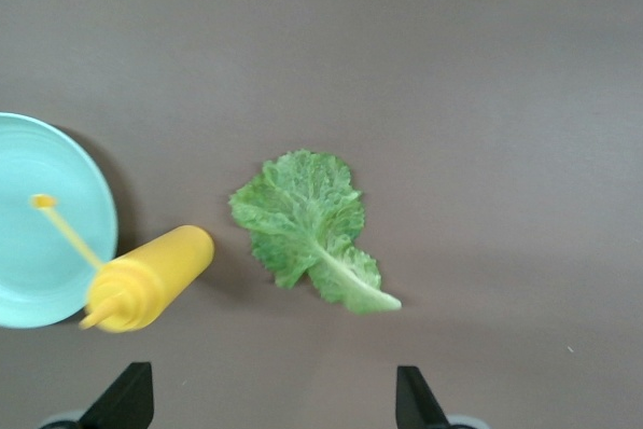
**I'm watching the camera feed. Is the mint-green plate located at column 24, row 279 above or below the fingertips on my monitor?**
above

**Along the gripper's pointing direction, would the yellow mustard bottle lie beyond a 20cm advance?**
nope

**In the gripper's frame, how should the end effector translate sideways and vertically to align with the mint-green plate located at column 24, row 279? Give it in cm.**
26.3cm left, 2.4cm down

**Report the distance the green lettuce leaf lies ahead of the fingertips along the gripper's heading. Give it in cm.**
21.3cm

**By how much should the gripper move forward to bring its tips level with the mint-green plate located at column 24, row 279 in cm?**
24.3cm

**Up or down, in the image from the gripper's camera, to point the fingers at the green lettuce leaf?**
up

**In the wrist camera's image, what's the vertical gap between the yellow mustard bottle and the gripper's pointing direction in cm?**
0.8cm up

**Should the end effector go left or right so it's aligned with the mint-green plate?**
left

